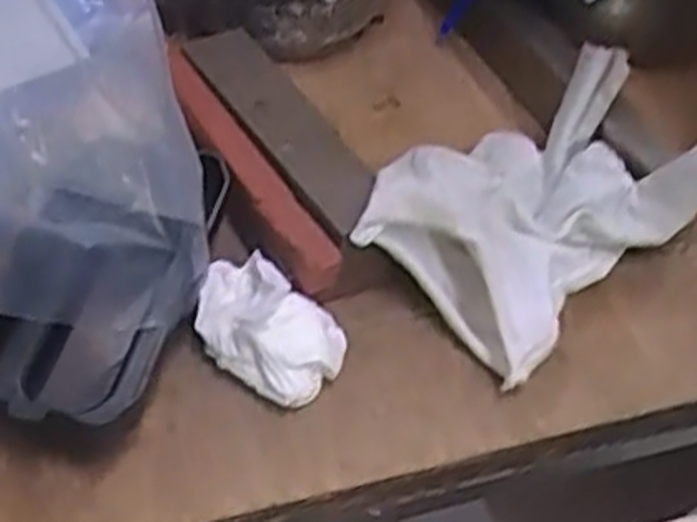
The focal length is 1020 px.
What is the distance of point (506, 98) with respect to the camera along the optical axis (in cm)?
40.5

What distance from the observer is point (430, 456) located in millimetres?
279

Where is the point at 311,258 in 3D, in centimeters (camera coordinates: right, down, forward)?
(-1.1, -0.1, 29.2)

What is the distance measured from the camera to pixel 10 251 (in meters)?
0.29

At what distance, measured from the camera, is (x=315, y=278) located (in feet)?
0.96

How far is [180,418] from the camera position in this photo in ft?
0.93

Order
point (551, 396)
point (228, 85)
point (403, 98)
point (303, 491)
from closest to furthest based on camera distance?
point (303, 491) < point (551, 396) < point (228, 85) < point (403, 98)

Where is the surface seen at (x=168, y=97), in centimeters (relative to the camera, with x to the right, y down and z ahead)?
(-5.5, -5.0, 30.9)

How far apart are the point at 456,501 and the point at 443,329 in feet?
0.21

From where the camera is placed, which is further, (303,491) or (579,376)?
(579,376)

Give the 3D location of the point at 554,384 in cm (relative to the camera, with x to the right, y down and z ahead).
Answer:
(6.0, 3.6, 30.0)

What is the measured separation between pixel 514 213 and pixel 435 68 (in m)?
0.10

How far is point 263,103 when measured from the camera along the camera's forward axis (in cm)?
33.1

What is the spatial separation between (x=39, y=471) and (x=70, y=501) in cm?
1.3

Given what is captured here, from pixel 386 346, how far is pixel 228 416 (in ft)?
0.18

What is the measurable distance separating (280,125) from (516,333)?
10.0 centimetres

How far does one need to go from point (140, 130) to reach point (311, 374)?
0.311 feet

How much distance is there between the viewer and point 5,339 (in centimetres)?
27.3

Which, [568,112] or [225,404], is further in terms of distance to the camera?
[568,112]

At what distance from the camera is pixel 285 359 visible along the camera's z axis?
10.85 inches

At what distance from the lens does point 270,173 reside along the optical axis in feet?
1.04

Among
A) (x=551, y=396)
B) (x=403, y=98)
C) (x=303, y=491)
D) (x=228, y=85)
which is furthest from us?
(x=403, y=98)

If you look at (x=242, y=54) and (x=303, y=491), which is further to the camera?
(x=242, y=54)
